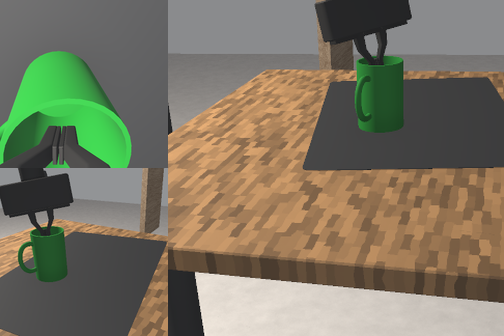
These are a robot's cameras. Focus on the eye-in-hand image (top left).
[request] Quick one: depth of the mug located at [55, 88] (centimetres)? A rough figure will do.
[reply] ~11cm
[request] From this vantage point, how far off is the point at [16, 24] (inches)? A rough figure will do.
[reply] ~7in
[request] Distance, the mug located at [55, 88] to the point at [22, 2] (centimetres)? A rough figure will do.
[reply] ~11cm
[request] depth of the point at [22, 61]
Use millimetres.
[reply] ~199mm
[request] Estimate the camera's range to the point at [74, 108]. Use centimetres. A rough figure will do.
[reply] ~22cm
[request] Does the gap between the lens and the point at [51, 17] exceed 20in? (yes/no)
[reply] no
